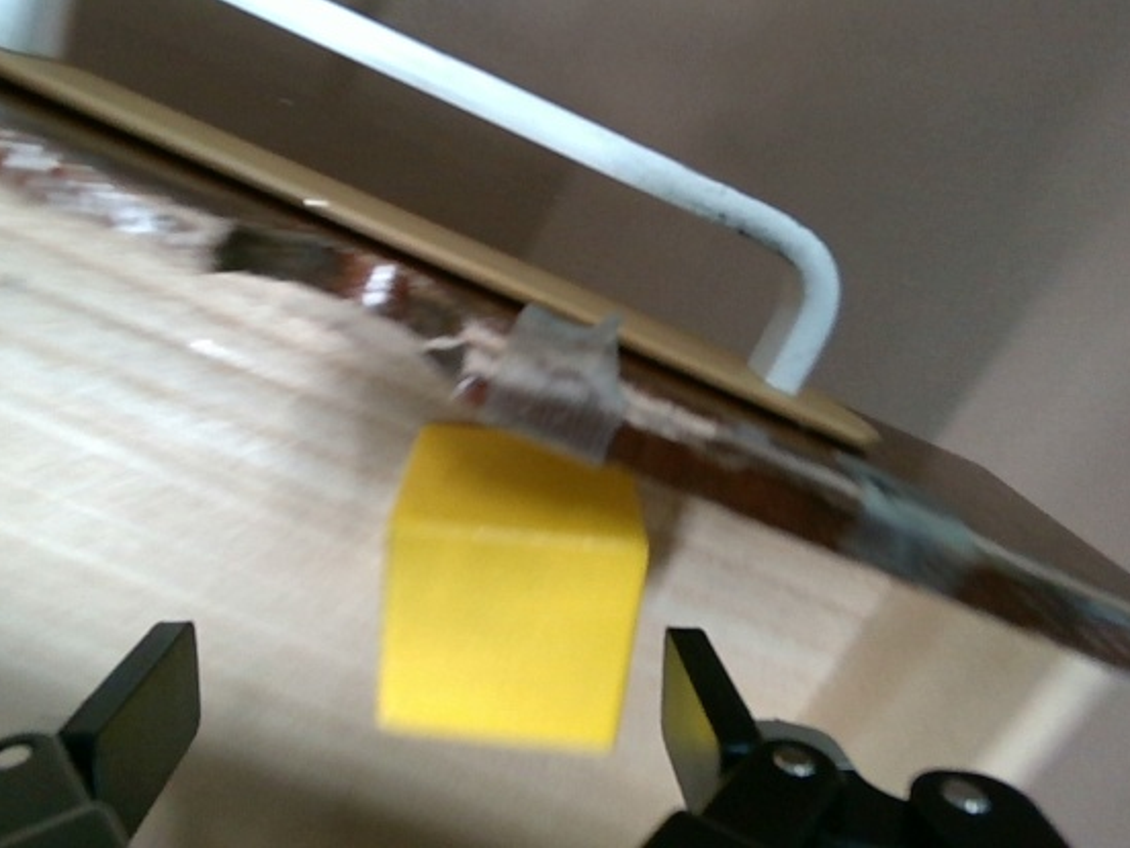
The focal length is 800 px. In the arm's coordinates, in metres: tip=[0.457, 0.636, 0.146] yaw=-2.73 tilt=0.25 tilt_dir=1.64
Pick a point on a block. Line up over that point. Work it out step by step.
Block: at (518, 549)
Spot straight below the gripper: (444, 615)
Error right in the picture ≈ 0.017 m
Error up in the picture ≈ 0.018 m
Picture right, in the arm's axes = (cos(yaw), sin(yaw)) = (cos(-2.73), sin(-2.73)) = (-0.916, -0.400)
Picture up, in the arm's axes = (-sin(yaw), cos(yaw)) = (0.400, -0.916)
Move = error right × picture right + error up × picture up = 0.017 × (-0.916, -0.400) + 0.018 × (0.400, -0.916) = (-0.008, -0.023) m
New position = tip + move = (0.457, 0.636) + (-0.008, -0.023) = (0.449, 0.613) m
Distance to move = √((-0.008)² + (-0.023)²) = 0.024 m
Lined up before the move (within 0.02 m)? 0.024 ≥ 0.02, so no
